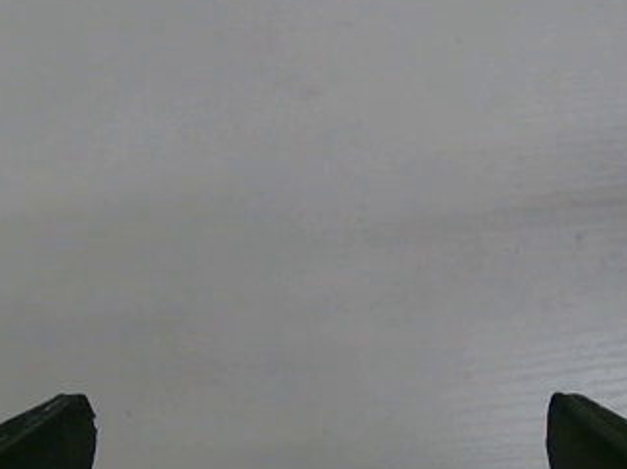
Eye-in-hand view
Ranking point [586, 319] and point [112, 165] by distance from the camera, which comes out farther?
Point [112, 165] is the farther one.
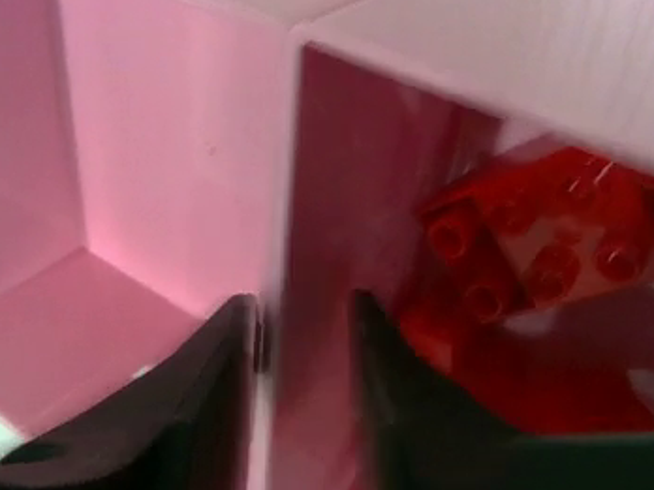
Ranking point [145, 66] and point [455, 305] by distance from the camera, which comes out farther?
Point [145, 66] is the farther one.
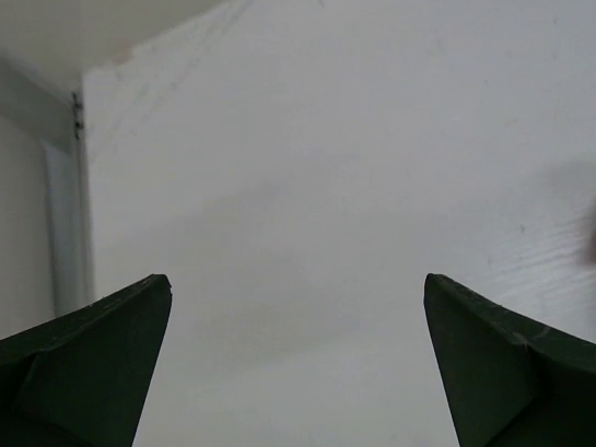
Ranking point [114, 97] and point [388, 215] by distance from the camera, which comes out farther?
Point [114, 97] is the farther one.
